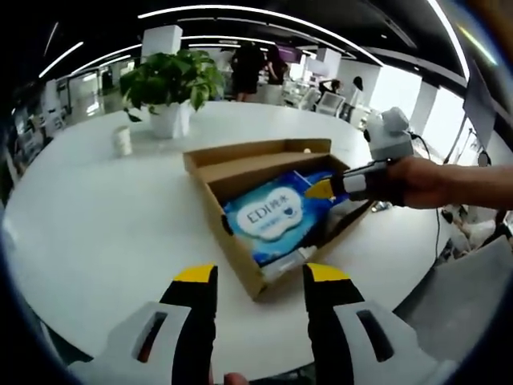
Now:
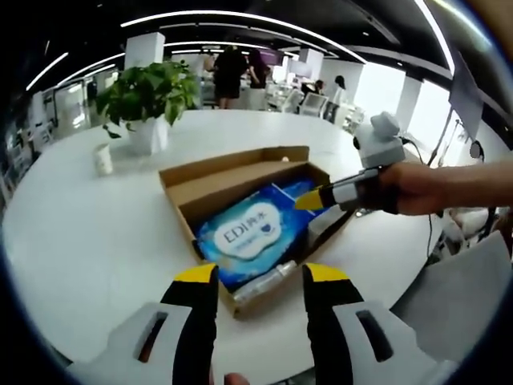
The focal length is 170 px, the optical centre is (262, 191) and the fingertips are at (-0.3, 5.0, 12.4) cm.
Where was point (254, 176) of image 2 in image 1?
[278, 162]
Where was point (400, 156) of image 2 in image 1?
[409, 150]
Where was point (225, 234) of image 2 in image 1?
[248, 215]
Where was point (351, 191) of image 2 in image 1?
[361, 182]
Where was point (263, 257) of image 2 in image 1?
[285, 239]
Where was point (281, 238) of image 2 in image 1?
[303, 222]
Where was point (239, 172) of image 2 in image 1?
[263, 158]
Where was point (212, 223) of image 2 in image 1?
[235, 204]
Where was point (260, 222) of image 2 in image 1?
[282, 205]
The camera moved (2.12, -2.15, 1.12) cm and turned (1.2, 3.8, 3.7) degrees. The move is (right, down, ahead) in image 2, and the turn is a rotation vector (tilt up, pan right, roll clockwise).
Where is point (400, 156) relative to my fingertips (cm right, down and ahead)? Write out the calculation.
Same point in image 1: (409, 150)
Lens distortion: too large to triangulate
Depth by eye ≈ 15.1 cm
Right of the camera ≈ 16.6 cm
Down from the camera ≈ -4.3 cm
From the fingertips = (right, down, depth) − fingertips = (16.6, -4.3, 15.1) − (-0.3, 5.0, 12.4) = (16.9, -9.3, 2.7) cm
Is that point where the fingertips would close? no
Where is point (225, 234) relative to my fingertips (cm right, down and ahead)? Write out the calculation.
Same point in image 1: (248, 215)
Lens distortion: too large to triangulate
Depth by eye ≈ 24.5 cm
Right of the camera ≈ -5.4 cm
Down from the camera ≈ 6.4 cm
From the fingertips = (right, down, depth) − fingertips = (-5.4, 6.4, 24.5) − (-0.3, 5.0, 12.4) = (-5.1, 1.4, 12.1) cm
Is that point where the fingertips would close? no
